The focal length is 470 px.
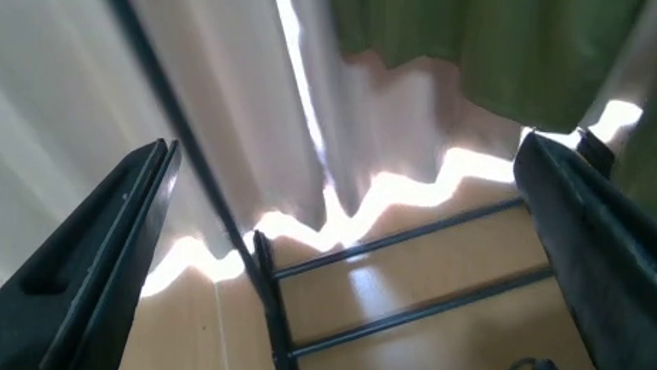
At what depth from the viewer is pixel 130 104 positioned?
681 millimetres

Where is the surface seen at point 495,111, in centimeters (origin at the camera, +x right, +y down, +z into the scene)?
(20.5, -9.1, 58.4)

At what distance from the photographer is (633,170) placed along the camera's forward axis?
20.37 inches

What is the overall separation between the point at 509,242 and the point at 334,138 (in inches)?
15.17

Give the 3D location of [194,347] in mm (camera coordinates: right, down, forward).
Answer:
(-248, 297, 853)

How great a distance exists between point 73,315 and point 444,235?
2.820ft

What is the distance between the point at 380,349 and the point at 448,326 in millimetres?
121

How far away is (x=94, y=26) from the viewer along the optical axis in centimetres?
57.7

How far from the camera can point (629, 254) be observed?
11.0cm

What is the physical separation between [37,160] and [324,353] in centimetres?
55.1

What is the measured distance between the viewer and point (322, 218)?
926 millimetres

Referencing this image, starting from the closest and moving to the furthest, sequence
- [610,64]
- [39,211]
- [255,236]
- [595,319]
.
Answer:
1. [595,319]
2. [610,64]
3. [39,211]
4. [255,236]

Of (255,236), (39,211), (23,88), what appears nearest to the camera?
(23,88)

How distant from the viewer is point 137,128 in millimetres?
721

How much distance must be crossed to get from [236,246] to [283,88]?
0.241 meters

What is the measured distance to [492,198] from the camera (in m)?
0.938

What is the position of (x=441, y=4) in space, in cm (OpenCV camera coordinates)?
(12.8, -20.7, 53.6)

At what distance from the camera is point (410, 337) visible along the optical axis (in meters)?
0.800

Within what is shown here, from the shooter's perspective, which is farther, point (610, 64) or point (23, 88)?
point (23, 88)

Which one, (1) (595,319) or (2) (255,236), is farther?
(2) (255,236)

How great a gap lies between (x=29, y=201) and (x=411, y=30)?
0.665 meters

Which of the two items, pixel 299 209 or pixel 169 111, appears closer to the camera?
pixel 169 111

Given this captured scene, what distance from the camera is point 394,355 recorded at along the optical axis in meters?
0.787
